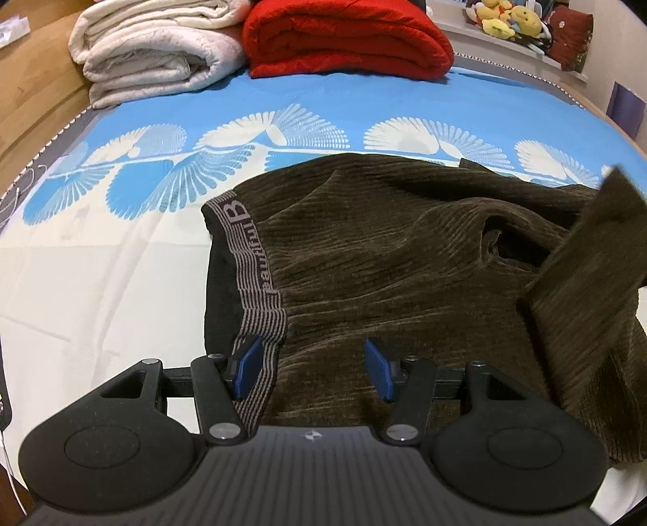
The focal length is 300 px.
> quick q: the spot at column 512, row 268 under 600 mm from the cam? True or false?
True.
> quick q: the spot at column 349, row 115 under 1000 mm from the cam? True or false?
True.
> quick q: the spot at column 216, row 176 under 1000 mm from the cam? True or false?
True.
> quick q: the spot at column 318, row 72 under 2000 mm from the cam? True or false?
True.
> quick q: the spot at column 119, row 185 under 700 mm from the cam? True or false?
True.
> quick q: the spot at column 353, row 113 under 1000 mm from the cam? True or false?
True.
